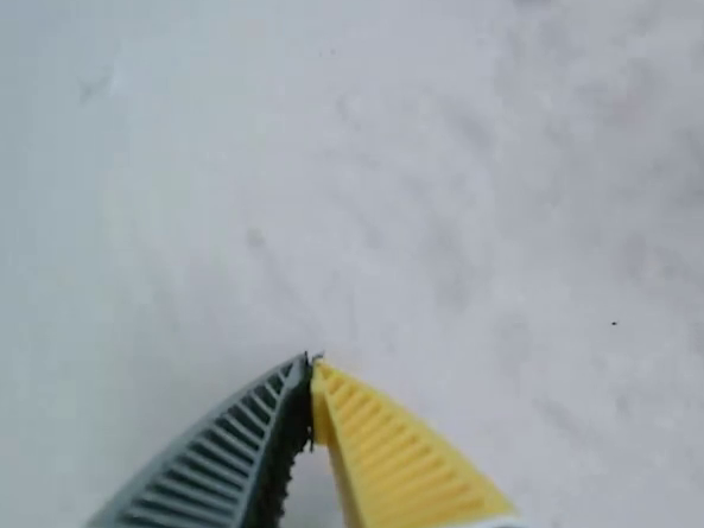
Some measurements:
The estimated depth of point (549, 91) from the camera is 17 cm.
Looking at point (354, 444) and point (240, 10), the camera sits closer to point (354, 444).
The range from the camera to point (413, 208) is 18 cm.
In this image, the depth of point (607, 178) is roughly 16 cm.
Between point (354, 444) and point (413, 208), the distance is 9 cm.
